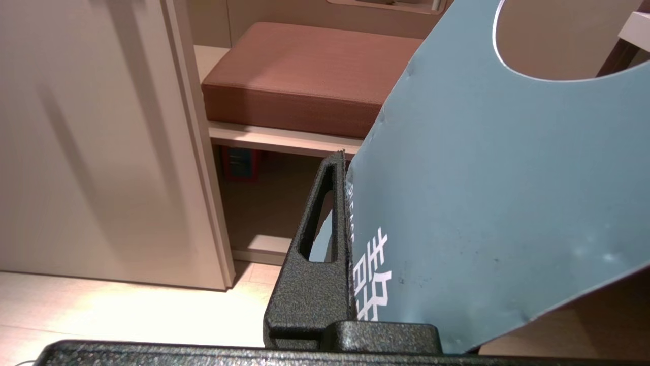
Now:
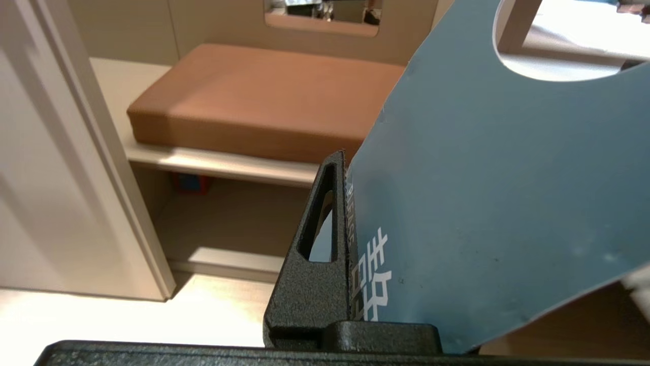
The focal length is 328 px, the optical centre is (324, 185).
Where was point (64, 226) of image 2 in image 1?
[134, 210]
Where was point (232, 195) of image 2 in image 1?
[282, 182]
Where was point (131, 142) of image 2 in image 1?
[205, 118]
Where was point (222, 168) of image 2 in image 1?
[303, 145]
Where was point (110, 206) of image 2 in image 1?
[189, 187]
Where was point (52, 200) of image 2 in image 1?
[127, 181]
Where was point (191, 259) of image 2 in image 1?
[250, 247]
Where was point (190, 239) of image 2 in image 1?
[246, 227]
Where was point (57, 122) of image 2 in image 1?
[149, 92]
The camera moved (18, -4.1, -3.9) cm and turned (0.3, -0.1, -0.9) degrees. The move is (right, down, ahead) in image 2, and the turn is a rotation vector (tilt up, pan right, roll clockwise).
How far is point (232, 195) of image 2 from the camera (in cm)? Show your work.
In image 1: (282, 182)
Lens distortion: small
Corrected for the turn = (282, 182) rotated by (-0.3, 0.1, 0.9) degrees = (283, 183)
Disparity in x = 283 - 232 = 51 px
Pixels from centre = 283 - 324 = -41 px
Depth = (focal length · move right - pixels from centre · move ahead) / disparity = (328 · 18 - (-41) · (-3.9)) / 51 = (5904 - 159.9) / 51 = 5744.1 / 51 = 112.6 cm
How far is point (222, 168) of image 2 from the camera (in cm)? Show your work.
In image 1: (303, 145)
Lens distortion: small
Corrected for the turn = (303, 145) rotated by (-0.3, 0.1, 0.9) degrees = (304, 146)
Disparity in x = 304 - 222 = 82 px
Pixels from centre = 304 - 324 = -20 px
Depth = (focal length · move right - pixels from centre · move ahead) / disparity = (328 · 18 - (-20) · (-3.9)) / 82 = (5904 - 78) / 82 = 5826 / 82 = 71.0 cm
